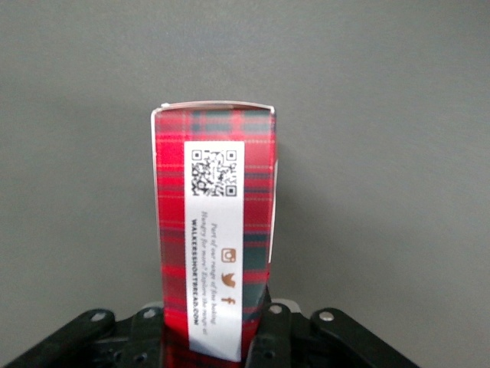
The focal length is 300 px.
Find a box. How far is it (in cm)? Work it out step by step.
Location: (214, 238)
Edges: (159, 235), (272, 232)
Apparent size = sqrt((272 - 159)**2 + (235 - 232)**2) = 113 px
Real size ~ 3.9 cm
Depth = focal length * real size / apparent size = 300 * 3.9 / 113 = 10.4 cm
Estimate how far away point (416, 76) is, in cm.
21.2
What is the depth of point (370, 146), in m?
0.221
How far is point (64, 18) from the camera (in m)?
0.207
